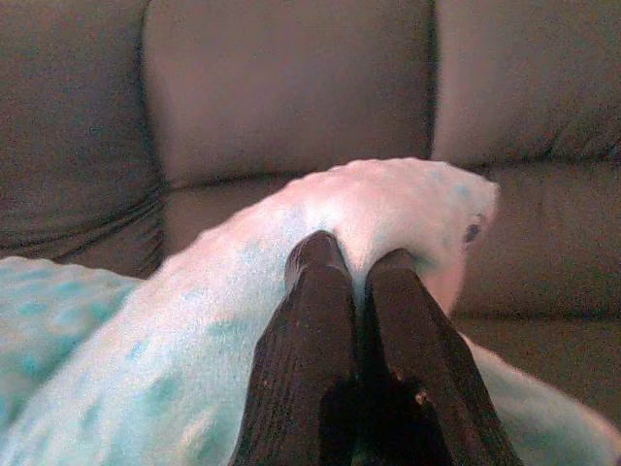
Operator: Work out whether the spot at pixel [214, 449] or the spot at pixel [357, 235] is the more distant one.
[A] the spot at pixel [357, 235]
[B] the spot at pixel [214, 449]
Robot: [A] the spot at pixel [357, 235]
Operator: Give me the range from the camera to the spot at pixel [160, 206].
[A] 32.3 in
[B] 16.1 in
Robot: [A] 32.3 in
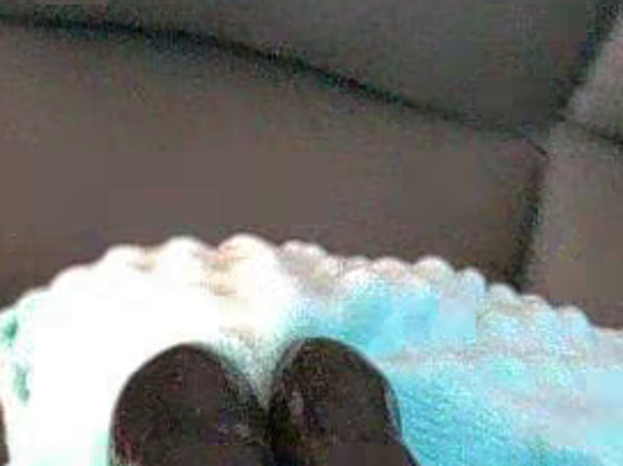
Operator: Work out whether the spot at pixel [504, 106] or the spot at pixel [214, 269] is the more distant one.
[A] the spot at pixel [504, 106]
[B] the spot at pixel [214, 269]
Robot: [A] the spot at pixel [504, 106]
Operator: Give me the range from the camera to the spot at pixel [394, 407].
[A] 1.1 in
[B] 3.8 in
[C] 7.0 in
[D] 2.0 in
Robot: [B] 3.8 in
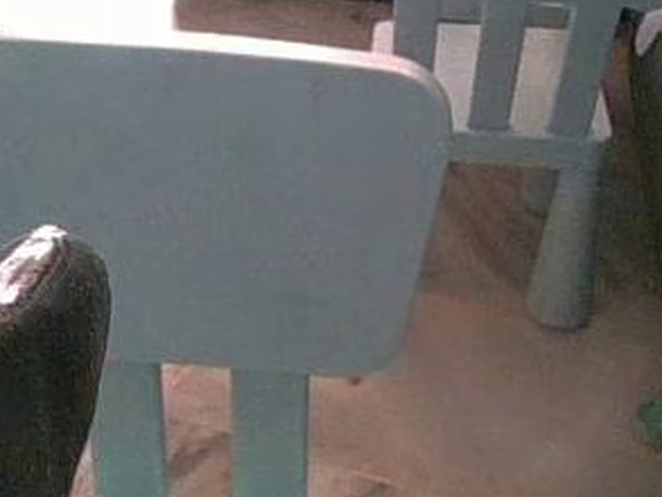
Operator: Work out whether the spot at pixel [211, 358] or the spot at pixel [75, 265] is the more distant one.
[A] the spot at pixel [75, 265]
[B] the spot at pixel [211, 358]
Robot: [B] the spot at pixel [211, 358]
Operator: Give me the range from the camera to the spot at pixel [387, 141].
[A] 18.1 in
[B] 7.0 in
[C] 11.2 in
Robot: [A] 18.1 in
